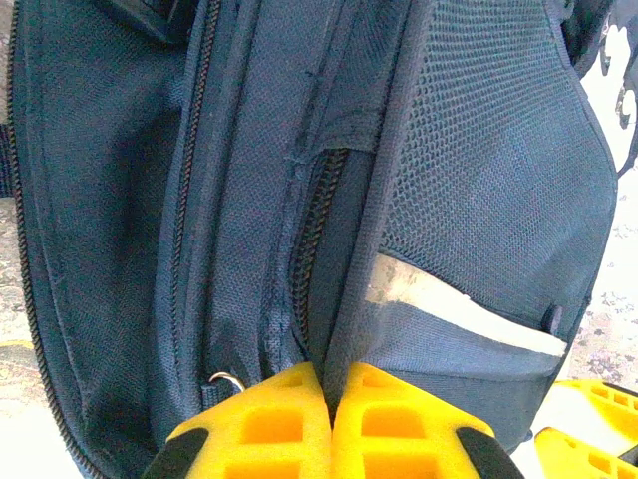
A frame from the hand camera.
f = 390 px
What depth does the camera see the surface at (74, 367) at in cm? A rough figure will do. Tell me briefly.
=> About 11 centimetres from the camera.
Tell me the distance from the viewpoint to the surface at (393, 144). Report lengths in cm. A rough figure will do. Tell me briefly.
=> About 7 centimetres.
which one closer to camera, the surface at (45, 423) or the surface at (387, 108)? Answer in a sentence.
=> The surface at (387, 108) is closer to the camera.
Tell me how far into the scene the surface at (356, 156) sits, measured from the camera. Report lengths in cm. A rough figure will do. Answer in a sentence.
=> The depth is 8 centimetres.
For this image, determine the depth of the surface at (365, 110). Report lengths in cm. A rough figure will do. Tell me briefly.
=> Roughly 8 centimetres from the viewpoint.
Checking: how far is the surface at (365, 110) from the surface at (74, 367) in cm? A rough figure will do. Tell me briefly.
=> Approximately 11 centimetres.
